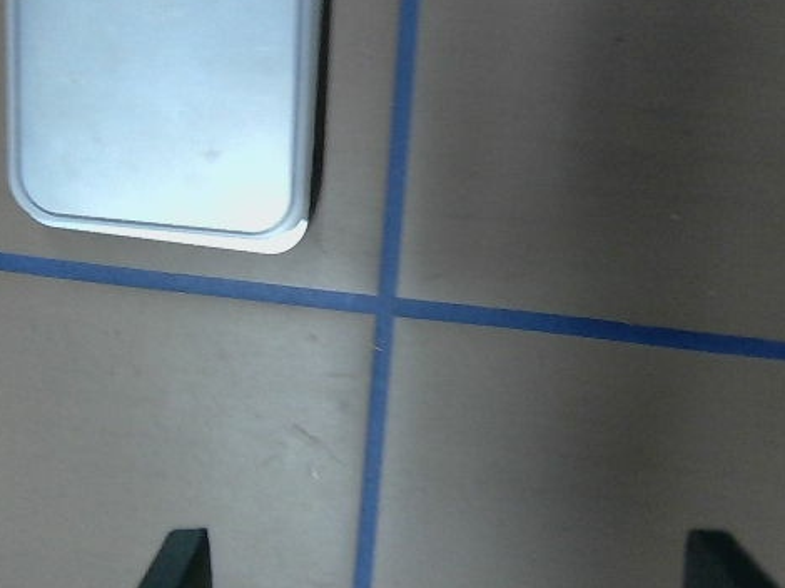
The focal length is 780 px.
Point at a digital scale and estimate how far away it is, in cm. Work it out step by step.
Position in the image: (167, 14)
Edge pixels: (9, 75), (323, 75)
Span in pixels = 323 - 9 = 314 px
Actual span ≈ 15.2 cm
Distance from the camera = focal length · actual span / span in pixels = 780 · 15.2 / 314 = 37.8 cm
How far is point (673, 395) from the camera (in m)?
0.41
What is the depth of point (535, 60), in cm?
39.0
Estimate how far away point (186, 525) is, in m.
0.44
